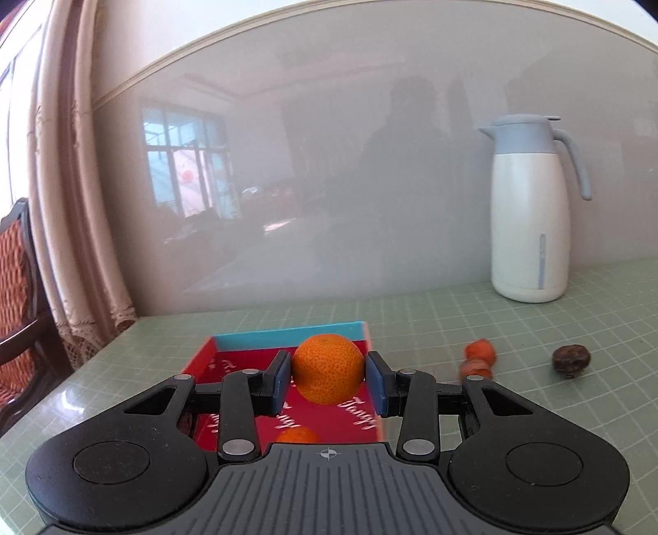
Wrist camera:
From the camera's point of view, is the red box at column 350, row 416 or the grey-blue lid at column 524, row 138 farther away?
The grey-blue lid.

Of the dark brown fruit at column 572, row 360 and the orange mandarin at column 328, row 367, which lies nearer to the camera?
The orange mandarin.

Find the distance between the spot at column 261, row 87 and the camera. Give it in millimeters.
Around 451 millimeters.

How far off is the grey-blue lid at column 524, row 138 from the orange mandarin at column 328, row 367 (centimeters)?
Around 39.2 centimeters.

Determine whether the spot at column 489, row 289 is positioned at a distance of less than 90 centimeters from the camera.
Yes.

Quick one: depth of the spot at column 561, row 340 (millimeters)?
Around 278 millimeters.

